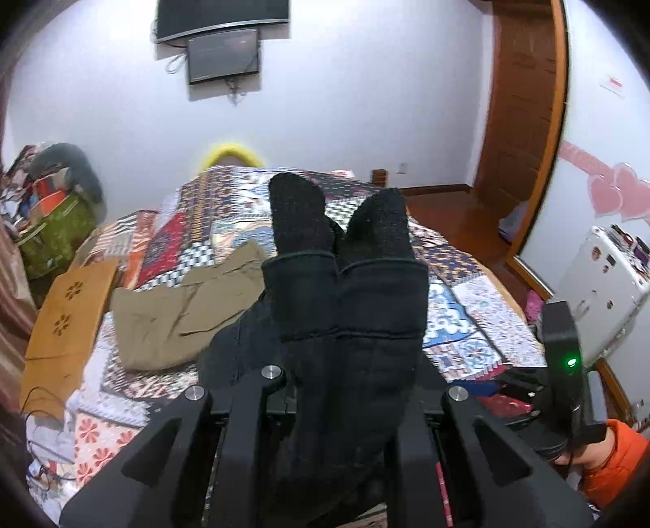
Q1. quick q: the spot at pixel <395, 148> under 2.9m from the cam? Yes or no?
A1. Yes.

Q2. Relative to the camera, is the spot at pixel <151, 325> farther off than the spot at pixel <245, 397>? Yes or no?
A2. Yes.

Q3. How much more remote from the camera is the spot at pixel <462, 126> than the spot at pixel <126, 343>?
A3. Roughly 1.410m.

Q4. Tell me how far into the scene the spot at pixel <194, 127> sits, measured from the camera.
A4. Roughly 1.125m.

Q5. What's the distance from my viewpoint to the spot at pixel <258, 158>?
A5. Roughly 1.397m.

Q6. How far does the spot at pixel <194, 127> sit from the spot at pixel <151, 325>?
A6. Roughly 1.265m.

